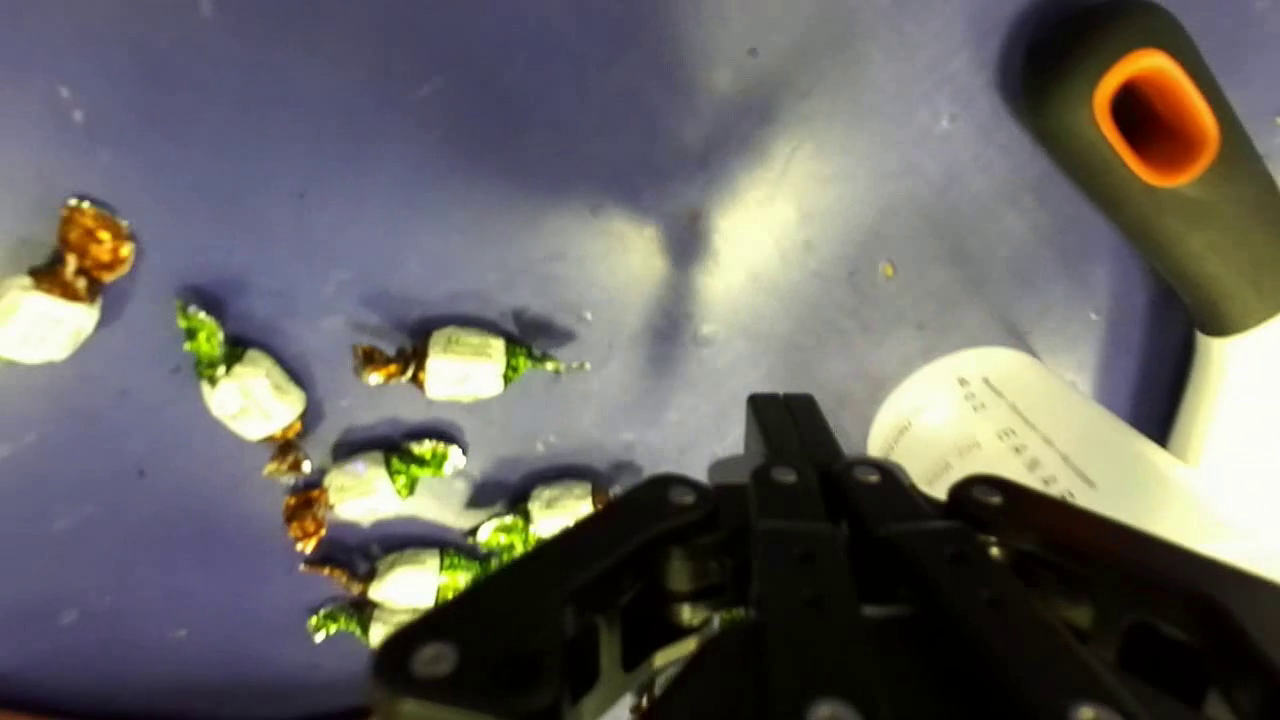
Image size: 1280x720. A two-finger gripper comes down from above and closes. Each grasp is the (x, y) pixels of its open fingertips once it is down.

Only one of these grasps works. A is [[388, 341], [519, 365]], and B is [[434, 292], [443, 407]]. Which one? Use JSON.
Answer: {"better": "B", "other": "too_narrow"}

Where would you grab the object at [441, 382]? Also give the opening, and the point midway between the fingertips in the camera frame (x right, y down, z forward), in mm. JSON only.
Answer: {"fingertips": [[458, 289], [462, 410]], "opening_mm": 41, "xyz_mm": [-53, -3, 211]}

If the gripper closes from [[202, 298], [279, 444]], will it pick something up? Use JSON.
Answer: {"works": false, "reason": "finger_hits_object"}

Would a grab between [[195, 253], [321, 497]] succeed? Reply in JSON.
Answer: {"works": false, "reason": "blocked"}

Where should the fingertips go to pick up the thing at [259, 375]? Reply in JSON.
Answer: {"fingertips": [[190, 409], [334, 367]]}

